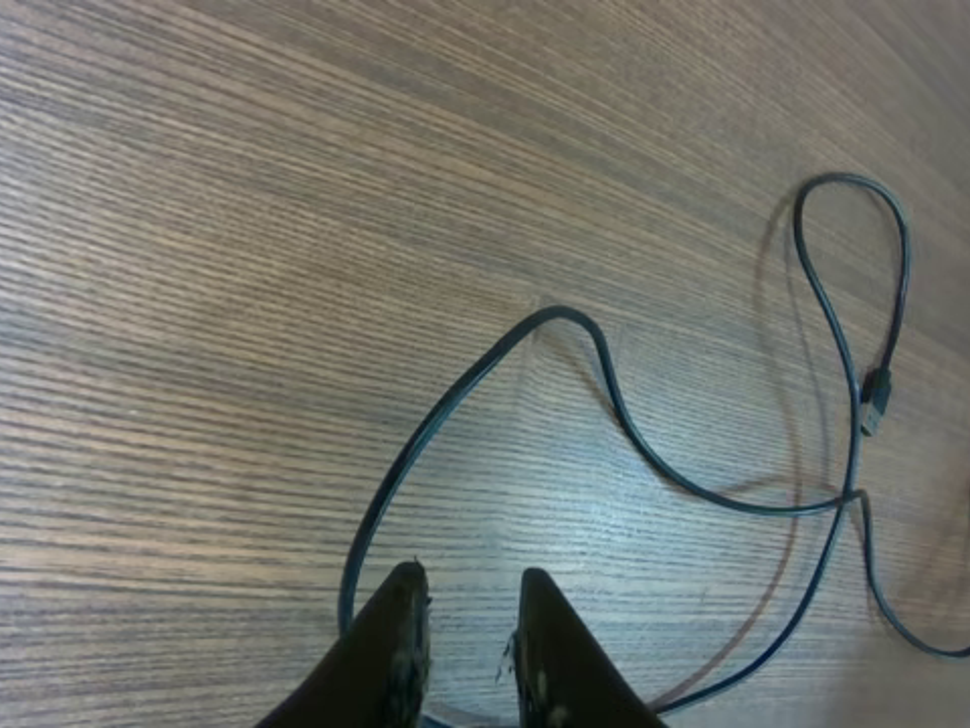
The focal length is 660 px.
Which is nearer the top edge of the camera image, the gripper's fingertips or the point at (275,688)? the gripper's fingertips
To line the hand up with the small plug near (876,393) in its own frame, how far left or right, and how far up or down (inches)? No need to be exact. right by 8 inches, down by 3 inches
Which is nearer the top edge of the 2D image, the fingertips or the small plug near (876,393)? the small plug near (876,393)
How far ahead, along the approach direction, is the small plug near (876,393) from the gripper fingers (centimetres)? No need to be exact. 21 centimetres
